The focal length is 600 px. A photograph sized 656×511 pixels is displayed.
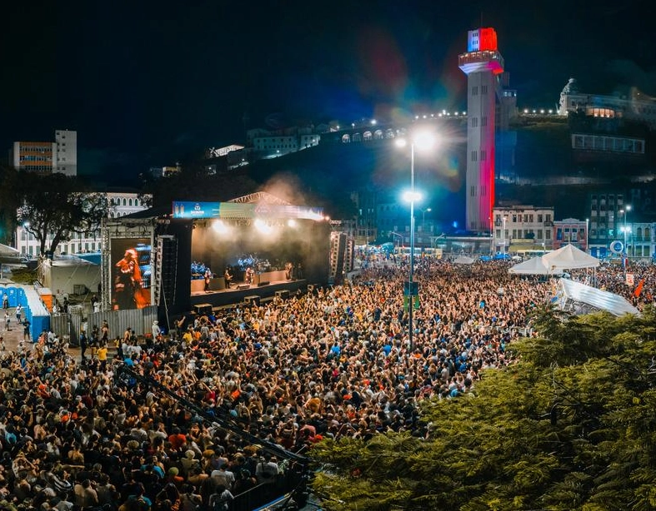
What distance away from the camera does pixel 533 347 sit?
6.69m

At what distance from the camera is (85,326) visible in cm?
2027

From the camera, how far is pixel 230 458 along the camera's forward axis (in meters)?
8.62

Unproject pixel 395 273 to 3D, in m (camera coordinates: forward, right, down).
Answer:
(39.97, 4.49, 1.19)

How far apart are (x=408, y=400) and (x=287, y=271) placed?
25.8 metres

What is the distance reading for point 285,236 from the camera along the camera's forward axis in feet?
124

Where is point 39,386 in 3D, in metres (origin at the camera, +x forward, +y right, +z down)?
(11.81, -5.67, 2.58)

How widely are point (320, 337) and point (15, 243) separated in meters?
65.3

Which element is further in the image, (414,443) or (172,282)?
(172,282)

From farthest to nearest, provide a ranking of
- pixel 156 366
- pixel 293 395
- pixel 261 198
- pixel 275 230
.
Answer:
pixel 275 230, pixel 261 198, pixel 156 366, pixel 293 395

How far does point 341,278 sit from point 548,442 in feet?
113

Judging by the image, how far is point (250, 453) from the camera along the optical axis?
8766mm

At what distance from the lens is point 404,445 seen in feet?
14.8

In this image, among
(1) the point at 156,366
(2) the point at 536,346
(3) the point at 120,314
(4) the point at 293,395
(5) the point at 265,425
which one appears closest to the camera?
(2) the point at 536,346

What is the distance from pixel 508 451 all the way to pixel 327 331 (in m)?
14.6

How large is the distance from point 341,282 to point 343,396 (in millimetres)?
26759

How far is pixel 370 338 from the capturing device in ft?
57.4

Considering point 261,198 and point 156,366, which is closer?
point 156,366

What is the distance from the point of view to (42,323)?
2080 cm

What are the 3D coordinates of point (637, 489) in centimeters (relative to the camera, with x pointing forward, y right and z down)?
(302, 156, 118)

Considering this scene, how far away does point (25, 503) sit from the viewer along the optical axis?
7027 mm

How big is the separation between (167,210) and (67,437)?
59.3ft

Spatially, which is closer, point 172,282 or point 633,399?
point 633,399
